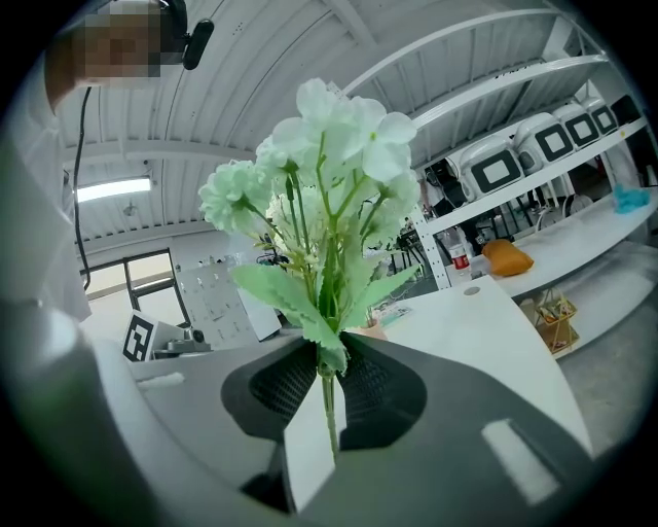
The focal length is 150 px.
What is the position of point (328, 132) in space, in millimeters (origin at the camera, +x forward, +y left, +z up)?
(72, 1, 70)

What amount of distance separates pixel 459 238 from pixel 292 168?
1013 millimetres

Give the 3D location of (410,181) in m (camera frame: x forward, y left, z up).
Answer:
(0.086, -0.050, 0.049)

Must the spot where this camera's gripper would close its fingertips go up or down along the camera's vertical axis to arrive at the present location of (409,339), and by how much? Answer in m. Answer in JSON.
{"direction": "down", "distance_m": 0.164}

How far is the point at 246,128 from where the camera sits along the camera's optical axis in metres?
1.38

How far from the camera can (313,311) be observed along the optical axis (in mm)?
90

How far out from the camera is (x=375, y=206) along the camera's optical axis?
3.74 inches

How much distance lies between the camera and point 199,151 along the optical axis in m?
1.25

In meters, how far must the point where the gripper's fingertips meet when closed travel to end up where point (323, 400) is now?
0.31

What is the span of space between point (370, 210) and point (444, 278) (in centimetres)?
66.5

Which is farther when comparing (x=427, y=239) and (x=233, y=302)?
(x=233, y=302)

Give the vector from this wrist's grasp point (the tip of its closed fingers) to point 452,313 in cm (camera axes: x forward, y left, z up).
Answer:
(27.0, -36.4, -10.6)

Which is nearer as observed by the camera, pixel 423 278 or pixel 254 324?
pixel 423 278

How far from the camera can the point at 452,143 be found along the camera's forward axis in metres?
0.72

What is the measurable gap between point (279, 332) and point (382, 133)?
3.37 m

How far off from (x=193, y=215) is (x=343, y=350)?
3749 mm

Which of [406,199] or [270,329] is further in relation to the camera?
[270,329]

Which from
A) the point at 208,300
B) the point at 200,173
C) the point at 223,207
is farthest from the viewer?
the point at 208,300

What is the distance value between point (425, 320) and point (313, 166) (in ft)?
1.67

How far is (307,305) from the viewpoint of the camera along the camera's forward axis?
0.09 meters

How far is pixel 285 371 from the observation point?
0.07m

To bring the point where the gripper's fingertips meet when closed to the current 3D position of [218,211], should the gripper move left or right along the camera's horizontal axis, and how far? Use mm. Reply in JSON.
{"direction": "left", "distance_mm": 69}

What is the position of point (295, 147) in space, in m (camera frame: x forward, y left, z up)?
(0.077, 0.020, 0.064)

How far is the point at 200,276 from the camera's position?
2.14 metres

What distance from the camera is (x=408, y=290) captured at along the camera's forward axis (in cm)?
194.1

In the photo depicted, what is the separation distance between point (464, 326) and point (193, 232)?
389.4cm

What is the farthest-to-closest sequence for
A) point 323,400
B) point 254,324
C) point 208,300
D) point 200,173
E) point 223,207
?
point 254,324, point 208,300, point 200,173, point 323,400, point 223,207
